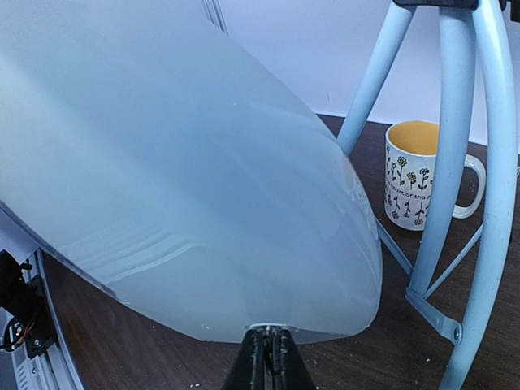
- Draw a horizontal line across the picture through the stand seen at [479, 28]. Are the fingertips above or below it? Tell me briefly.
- In the picture, the fingertips are below the stand seen at [479, 28].
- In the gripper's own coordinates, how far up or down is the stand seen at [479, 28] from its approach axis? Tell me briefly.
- Move the gripper 11.7 cm up.
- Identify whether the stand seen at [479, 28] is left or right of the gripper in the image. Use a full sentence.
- Measured against the claw, the stand seen at [479, 28] lies right.
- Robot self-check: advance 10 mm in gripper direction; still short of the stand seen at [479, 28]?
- yes
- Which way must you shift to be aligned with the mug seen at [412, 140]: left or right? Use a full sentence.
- For alignment with the mug seen at [412, 140], the direction of travel is right.
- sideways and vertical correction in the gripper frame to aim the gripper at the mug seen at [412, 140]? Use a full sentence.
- It's 18.7 cm right and 2.3 cm up in the gripper's frame.
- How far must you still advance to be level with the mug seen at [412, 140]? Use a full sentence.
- The along-axis distance from the fingertips to the mug seen at [412, 140] works out to 25.3 cm.
